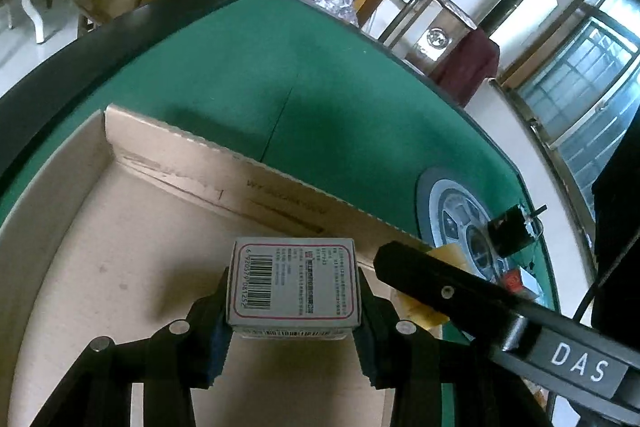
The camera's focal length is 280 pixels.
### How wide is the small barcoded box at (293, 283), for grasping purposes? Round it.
2 inches

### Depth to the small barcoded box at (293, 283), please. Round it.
4 inches

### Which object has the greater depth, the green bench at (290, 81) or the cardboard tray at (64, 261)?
the green bench

